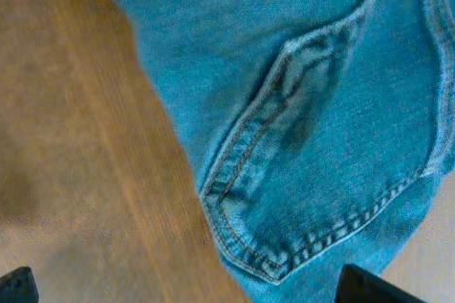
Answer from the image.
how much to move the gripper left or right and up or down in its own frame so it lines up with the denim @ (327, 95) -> Shift 2.3 inches to the right and 1.7 inches up.
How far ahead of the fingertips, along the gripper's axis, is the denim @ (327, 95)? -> Approx. 2.4 inches.
